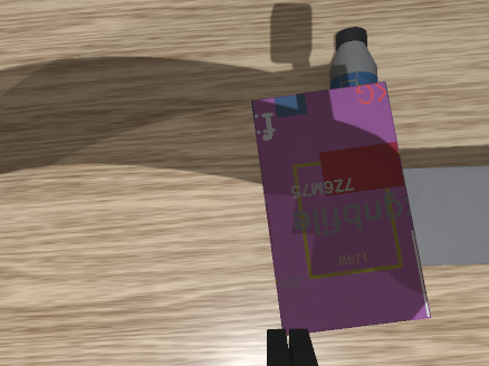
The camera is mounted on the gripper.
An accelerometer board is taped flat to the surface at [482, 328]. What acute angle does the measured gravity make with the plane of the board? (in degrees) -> 90
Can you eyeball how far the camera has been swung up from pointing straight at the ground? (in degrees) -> 10
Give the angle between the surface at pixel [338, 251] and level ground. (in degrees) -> 0
